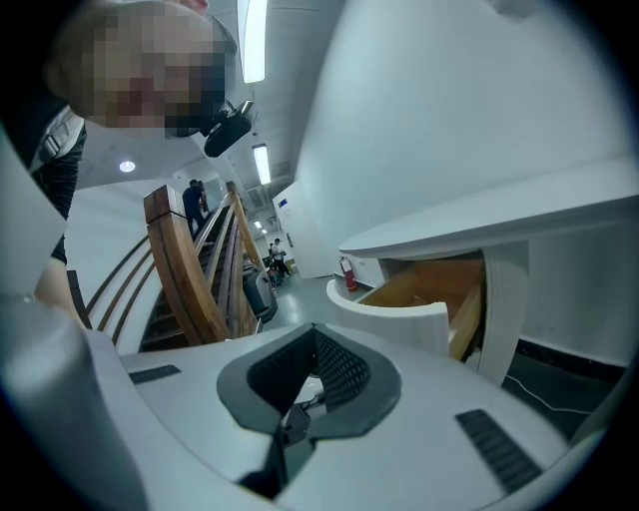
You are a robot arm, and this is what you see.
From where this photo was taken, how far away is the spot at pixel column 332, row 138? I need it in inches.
I'd estimate 46.6 inches.

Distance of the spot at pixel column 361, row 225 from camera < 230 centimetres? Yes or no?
Yes

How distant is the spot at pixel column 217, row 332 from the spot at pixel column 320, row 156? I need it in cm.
That's roughly 181.6 centimetres.

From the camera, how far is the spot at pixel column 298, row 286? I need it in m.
It's about 3.018 metres away.

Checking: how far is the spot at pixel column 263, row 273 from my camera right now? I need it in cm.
The camera is 210.9 centimetres from the spot at pixel column 263, row 273.

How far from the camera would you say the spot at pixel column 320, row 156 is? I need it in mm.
Roughly 1537 millimetres from the viewpoint.

